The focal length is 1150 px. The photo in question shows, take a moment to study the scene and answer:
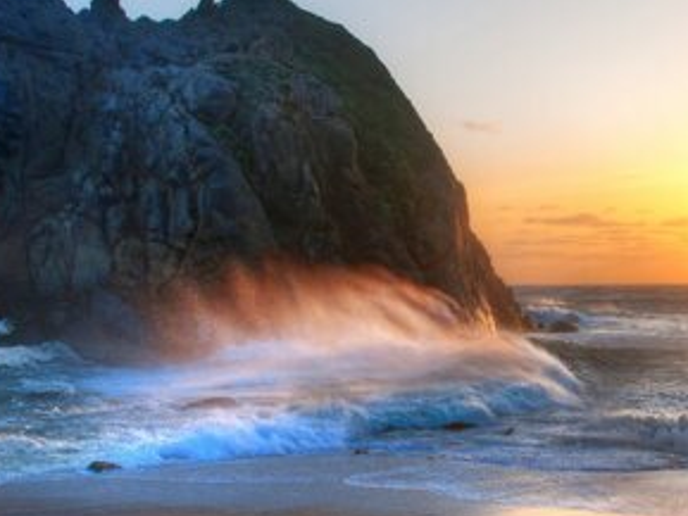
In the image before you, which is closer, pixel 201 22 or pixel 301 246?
pixel 301 246

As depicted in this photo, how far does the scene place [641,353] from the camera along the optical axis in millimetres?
36010

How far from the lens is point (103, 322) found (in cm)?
2846

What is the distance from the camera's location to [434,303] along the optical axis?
33.4 metres

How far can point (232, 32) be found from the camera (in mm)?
37065

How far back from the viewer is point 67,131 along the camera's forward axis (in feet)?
102

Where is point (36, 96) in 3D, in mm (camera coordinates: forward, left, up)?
(31079, 8146, 4312)

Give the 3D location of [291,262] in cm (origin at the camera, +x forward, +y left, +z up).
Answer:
(3031, 136, -12)

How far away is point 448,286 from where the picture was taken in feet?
114

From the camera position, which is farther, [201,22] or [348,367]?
[201,22]

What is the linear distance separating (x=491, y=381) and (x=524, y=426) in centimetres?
425

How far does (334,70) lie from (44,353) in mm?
14943

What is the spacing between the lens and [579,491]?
37.4ft

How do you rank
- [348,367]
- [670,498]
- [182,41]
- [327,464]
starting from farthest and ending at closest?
[182,41]
[348,367]
[327,464]
[670,498]

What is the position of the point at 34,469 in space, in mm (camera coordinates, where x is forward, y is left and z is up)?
(12862, 3383, -2322)

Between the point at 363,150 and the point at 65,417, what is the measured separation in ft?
62.8

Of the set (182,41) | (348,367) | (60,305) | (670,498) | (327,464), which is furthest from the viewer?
(182,41)

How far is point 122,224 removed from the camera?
2923cm

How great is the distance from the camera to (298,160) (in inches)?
1246

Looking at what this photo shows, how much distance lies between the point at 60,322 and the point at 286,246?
6.03 m

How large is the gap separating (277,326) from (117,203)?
16.9 feet

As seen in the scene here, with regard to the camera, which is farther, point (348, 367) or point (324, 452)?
point (348, 367)

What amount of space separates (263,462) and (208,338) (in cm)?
1397
